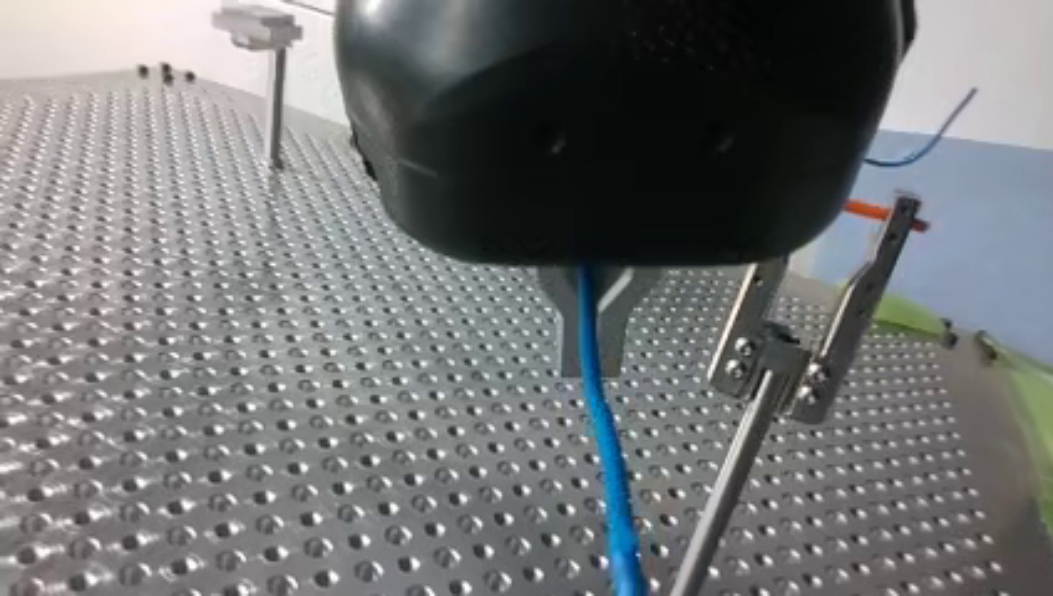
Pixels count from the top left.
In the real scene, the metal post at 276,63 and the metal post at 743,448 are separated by 481mm, point to point.
